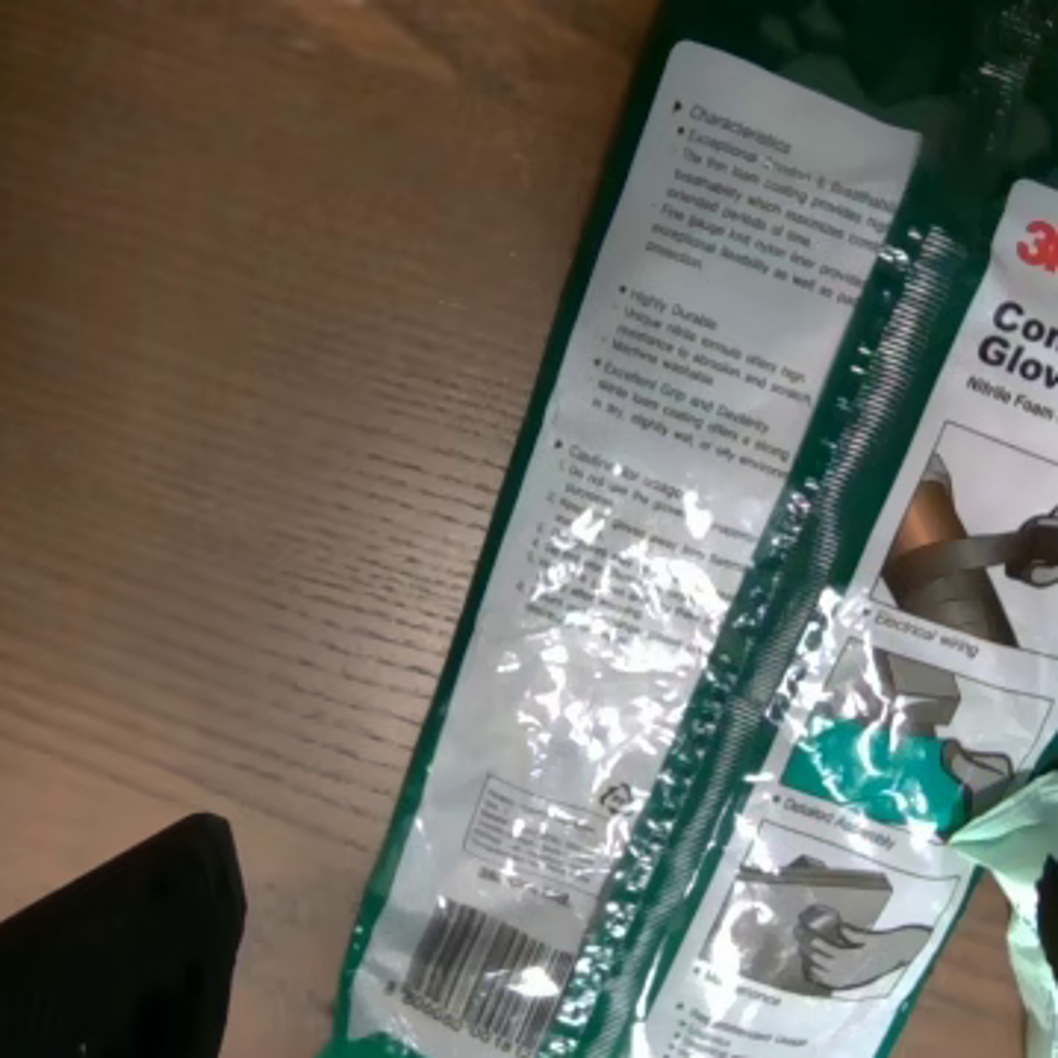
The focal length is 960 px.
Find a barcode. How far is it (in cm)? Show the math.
Location: (487, 976)
Edge pixels: (420, 947), (553, 1011)
Apparent span = √((553 - 420)² + (1011 - 947)²) = 148 px
Physical span ≈ 3.7 cm
Depth = focal length × physical span / apparent span = 960 × 3.7 / 148 = 24.0 cm
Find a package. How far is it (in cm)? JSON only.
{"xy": [971, 222], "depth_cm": 18.5}
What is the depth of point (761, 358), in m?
0.190
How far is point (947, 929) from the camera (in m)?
0.221
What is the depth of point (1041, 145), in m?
0.182
